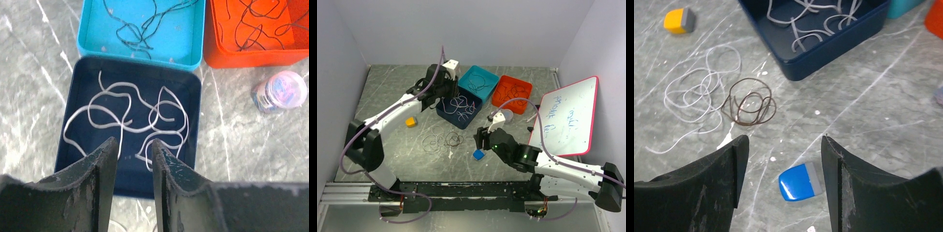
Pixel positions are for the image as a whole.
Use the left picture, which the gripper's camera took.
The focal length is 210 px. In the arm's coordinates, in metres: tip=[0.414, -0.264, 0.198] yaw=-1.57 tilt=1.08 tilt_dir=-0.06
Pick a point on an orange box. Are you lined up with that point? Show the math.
Orange box: pixel (253, 55)
Where the gripper would land, going straight down: (126, 150)
Gap right in the image ≈ 0.193 m
Gap up in the image ≈ 0.148 m
Image right, in the arm's axes = (cos(yaw), sin(yaw)) = (cos(-1.57), sin(-1.57)) = (0.001, -1.000)
Image up, in the arm's axes = (-sin(yaw), cos(yaw)) = (1.000, 0.001)
Move = gap right × image right + gap up × image up = 0.193 × (0.001, -1.000) + 0.148 × (1.000, 0.001) = (0.148, -0.193) m
Target = tip + move = (0.414, -0.264) + (0.148, -0.193) = (0.562, -0.457) m
Distance to move = √(0.148² + (-0.193)²) = 0.243 m
Lined up (within 0.02 m)? 0.243 ≥ 0.02, so no
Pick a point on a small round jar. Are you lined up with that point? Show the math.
Small round jar: pixel (279, 91)
Where the gripper would land, going straight down: (126, 150)
Gap right in the image ≈ 0.230 m
Gap up in the image ≈ 0.091 m
Image right, in the arm's axes = (cos(yaw), sin(yaw)) = (cos(-1.57), sin(-1.57)) = (0.001, -1.000)
Image up, in the arm's axes = (-sin(yaw), cos(yaw)) = (1.000, 0.001)
Move = gap right × image right + gap up × image up = 0.230 × (0.001, -1.000) + 0.091 × (1.000, 0.001) = (0.091, -0.230) m
Target = tip + move = (0.414, -0.264) + (0.091, -0.230) = (0.505, -0.494) m
Distance to move = √(0.091² + (-0.230)²) = 0.247 m
Lined up (within 0.02 m)? 0.247 ≥ 0.02, so no
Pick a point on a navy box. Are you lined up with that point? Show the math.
Navy box: pixel (83, 87)
Where the gripper would land, going straight down: (126, 150)
Gap right in the image ≈ -0.072 m
Gap up in the image ≈ 0.098 m
Image right, in the arm's axes = (cos(yaw), sin(yaw)) = (cos(-1.57), sin(-1.57)) = (0.001, -1.000)
Image up, in the arm's axes = (-sin(yaw), cos(yaw)) = (1.000, 0.001)
Move = gap right × image right + gap up × image up = -0.072 × (0.001, -1.000) + 0.098 × (1.000, 0.001) = (0.098, 0.072) m
Target = tip + move = (0.414, -0.264) + (0.098, 0.072) = (0.512, -0.192) m
Distance to move = √(0.098² + 0.072²) = 0.122 m
Lined up (within 0.02 m)? 0.122 ≥ 0.02, so no
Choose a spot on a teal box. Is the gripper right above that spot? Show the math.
Teal box: pixel (180, 33)
Where the gripper would land, going straight down: (126, 150)
Gap right in the image ≈ 0.089 m
Gap up in the image ≈ 0.206 m
Image right, in the arm's axes = (cos(yaw), sin(yaw)) = (cos(-1.57), sin(-1.57)) = (0.001, -1.000)
Image up, in the arm's axes = (-sin(yaw), cos(yaw)) = (1.000, 0.001)
Move = gap right × image right + gap up × image up = 0.089 × (0.001, -1.000) + 0.206 × (1.000, 0.001) = (0.206, -0.089) m
Target = tip + move = (0.414, -0.264) + (0.206, -0.089) = (0.620, -0.353) m
Distance to move = √(0.206² + (-0.089)²) = 0.224 m
Lined up (within 0.02 m)? 0.224 ≥ 0.02, so no
